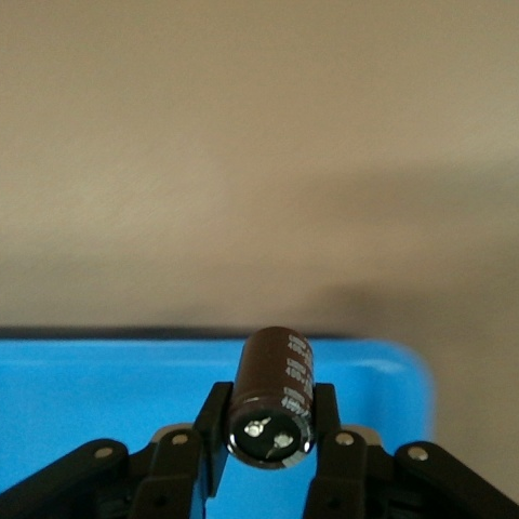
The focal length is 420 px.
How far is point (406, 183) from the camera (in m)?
0.257
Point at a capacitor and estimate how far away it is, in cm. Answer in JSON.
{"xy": [270, 395], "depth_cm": 12.7}
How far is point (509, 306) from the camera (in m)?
0.270
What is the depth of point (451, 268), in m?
0.265
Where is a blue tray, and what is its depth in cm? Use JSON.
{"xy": [80, 411], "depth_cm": 27.2}
